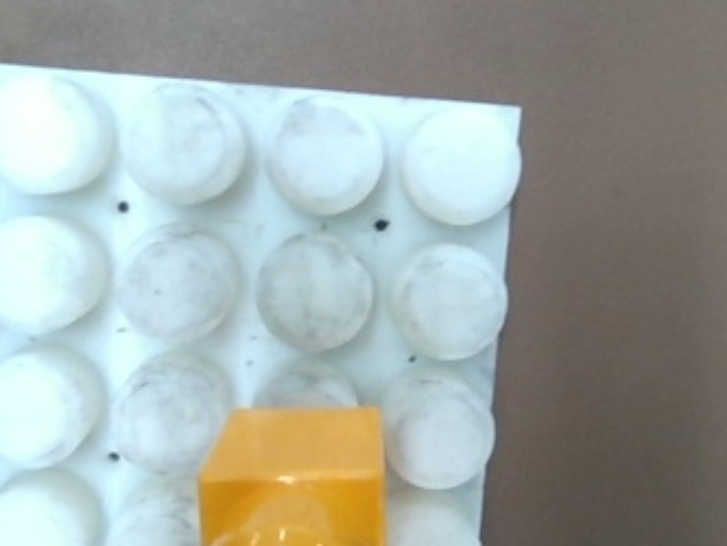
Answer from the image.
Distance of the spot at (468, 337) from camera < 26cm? Yes
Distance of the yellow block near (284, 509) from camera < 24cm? Yes
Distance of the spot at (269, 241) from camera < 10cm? No
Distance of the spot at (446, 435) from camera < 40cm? Yes
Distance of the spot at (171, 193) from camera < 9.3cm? No
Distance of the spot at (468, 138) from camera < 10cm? No
